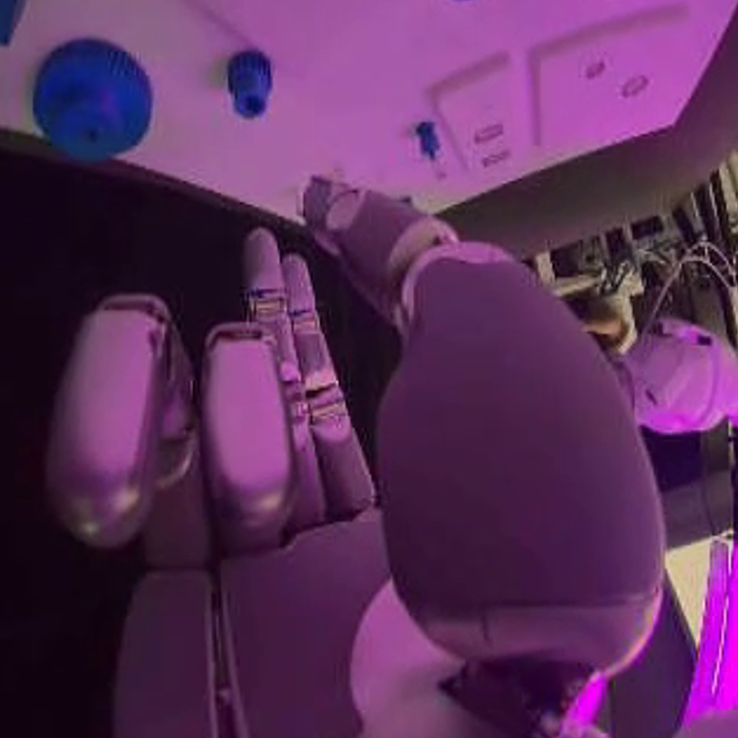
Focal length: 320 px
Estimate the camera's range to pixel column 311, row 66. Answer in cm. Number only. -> 13.1
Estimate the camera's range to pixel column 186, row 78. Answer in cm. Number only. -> 11.4
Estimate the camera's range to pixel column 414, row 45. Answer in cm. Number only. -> 12.9
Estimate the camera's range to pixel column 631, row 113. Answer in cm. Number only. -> 17.5
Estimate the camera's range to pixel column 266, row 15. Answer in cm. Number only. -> 9.7
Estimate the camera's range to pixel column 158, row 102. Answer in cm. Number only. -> 12.0
